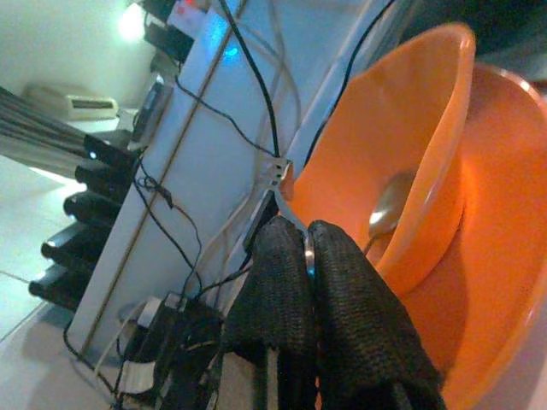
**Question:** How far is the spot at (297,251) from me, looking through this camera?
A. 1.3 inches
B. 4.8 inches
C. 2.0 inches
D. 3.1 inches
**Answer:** D.

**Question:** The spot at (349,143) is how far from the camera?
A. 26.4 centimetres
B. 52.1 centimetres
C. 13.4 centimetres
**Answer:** A.

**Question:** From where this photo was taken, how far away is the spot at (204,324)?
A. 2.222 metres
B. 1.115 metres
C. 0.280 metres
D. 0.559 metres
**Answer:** D.

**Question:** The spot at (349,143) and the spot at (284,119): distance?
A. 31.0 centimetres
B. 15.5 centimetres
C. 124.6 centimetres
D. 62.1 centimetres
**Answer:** A.

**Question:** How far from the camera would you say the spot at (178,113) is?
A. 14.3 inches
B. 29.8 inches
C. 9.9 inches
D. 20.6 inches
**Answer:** D.

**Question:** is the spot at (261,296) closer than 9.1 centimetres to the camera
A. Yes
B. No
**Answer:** A.

